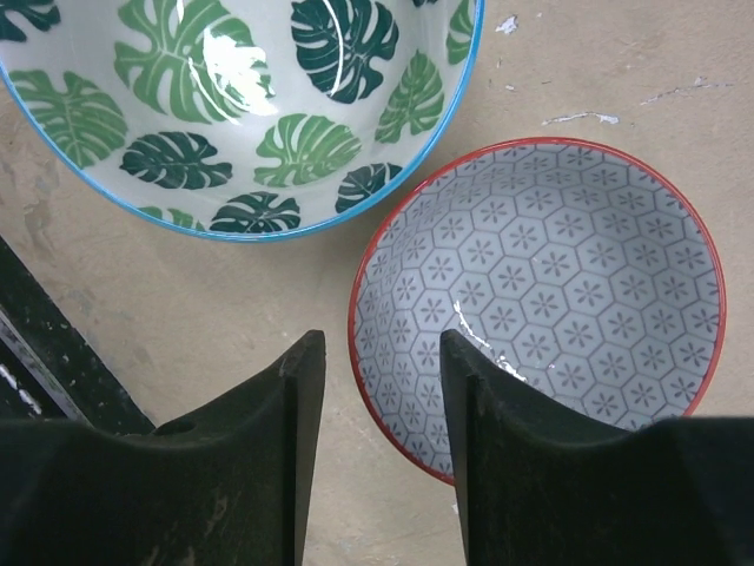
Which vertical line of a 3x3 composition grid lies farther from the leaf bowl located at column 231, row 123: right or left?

right

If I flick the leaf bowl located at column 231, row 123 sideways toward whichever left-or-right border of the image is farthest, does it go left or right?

right

